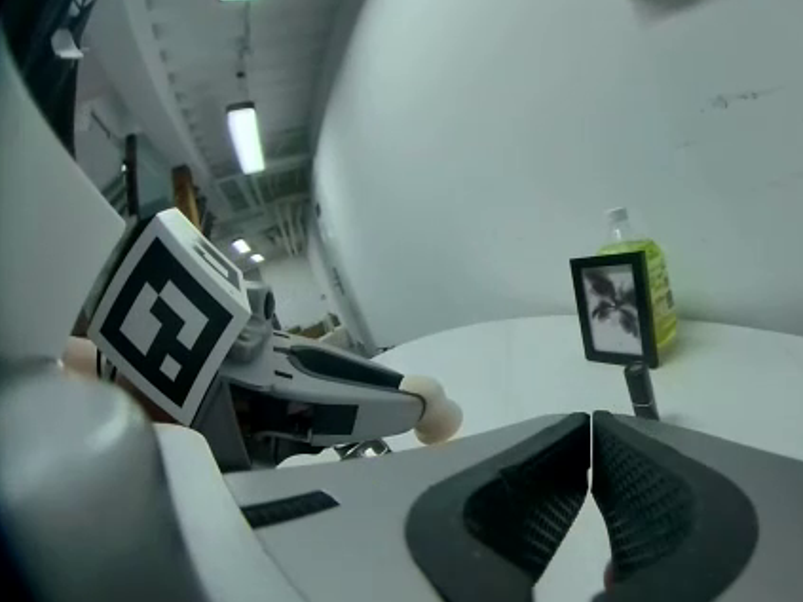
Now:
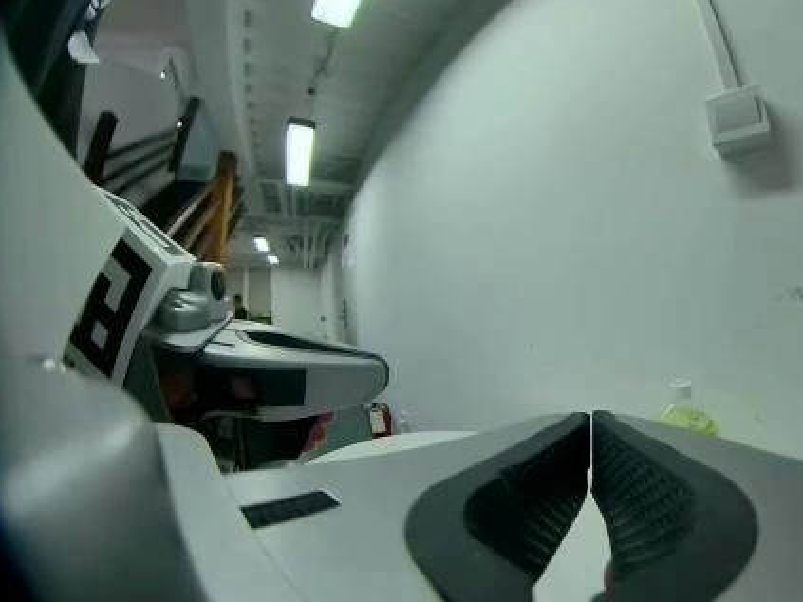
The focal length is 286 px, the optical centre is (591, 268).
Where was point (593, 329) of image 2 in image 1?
[539, 194]
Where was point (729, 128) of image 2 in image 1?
out of view
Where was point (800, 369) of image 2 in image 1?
[736, 180]
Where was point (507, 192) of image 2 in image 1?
[441, 93]
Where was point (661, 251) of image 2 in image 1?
[583, 97]
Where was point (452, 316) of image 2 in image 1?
[424, 234]
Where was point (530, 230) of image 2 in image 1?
[468, 121]
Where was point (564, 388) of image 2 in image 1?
[528, 262]
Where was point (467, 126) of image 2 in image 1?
[395, 46]
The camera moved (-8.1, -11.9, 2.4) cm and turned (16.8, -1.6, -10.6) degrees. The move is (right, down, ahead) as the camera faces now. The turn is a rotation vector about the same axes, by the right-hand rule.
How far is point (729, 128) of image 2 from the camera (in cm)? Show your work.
In image 1: out of view, so can't triangulate
Depth ≈ 37.8 cm
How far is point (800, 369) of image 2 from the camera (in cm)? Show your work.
In image 1: (736, 180)
Lens distortion: too large to triangulate
Depth ≈ 34.9 cm
